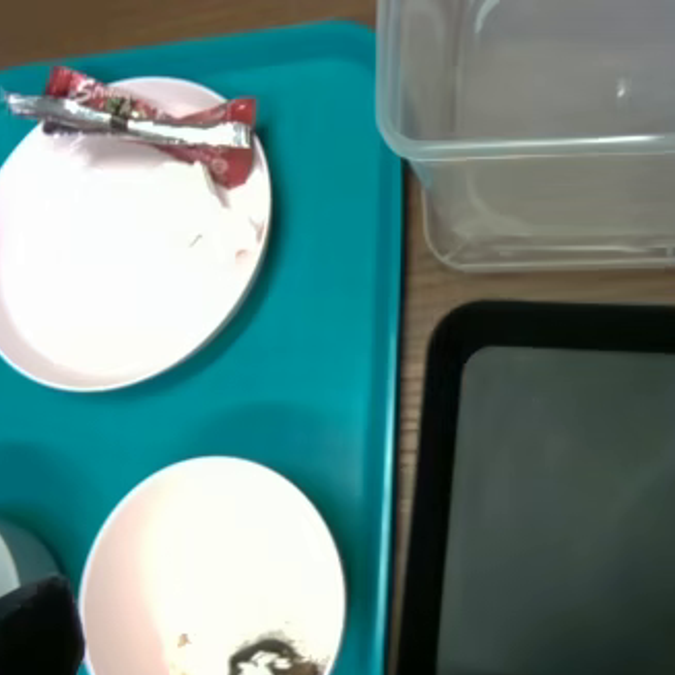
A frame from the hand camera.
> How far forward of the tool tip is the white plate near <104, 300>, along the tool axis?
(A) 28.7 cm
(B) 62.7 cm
A
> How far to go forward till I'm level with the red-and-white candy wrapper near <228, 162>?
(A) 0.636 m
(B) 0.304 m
B
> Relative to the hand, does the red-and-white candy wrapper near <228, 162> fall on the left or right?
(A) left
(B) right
A
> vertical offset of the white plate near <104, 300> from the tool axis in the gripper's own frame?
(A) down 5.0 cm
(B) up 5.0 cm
A
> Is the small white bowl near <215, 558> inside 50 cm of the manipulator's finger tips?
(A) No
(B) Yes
B
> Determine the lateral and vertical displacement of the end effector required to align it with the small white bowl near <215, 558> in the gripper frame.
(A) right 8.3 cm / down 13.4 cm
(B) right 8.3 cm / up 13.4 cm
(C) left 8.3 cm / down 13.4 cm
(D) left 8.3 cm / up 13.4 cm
C
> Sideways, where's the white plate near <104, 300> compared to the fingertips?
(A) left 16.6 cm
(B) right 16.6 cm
A
